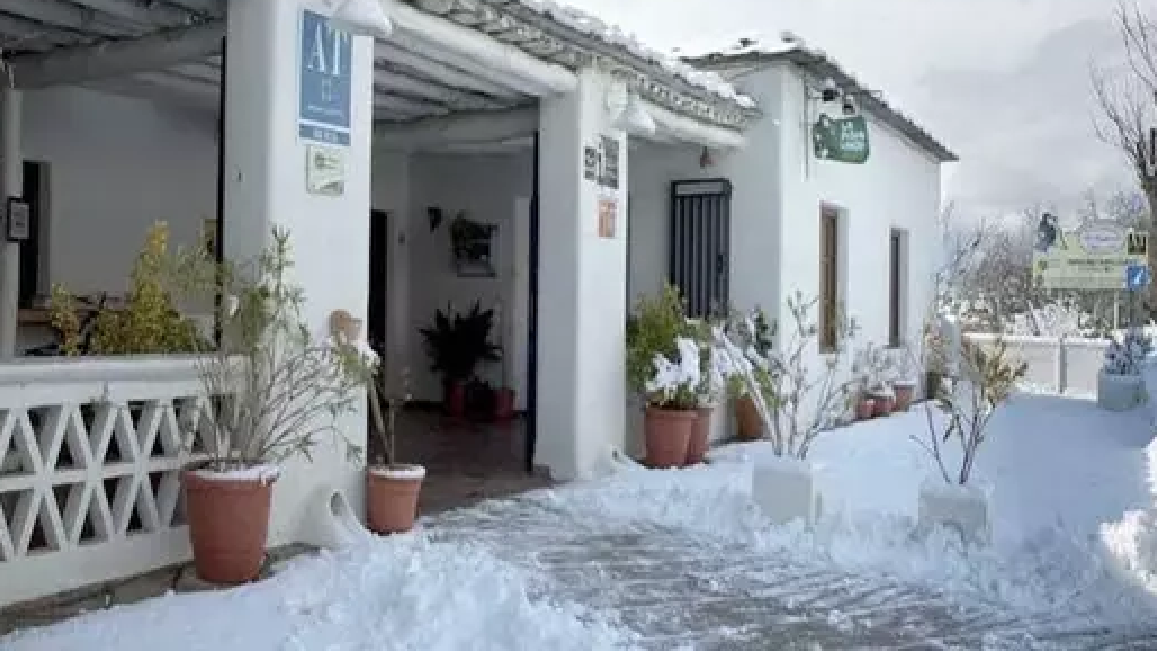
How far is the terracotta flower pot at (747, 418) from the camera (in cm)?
971.1
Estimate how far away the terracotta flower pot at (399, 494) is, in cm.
537.9
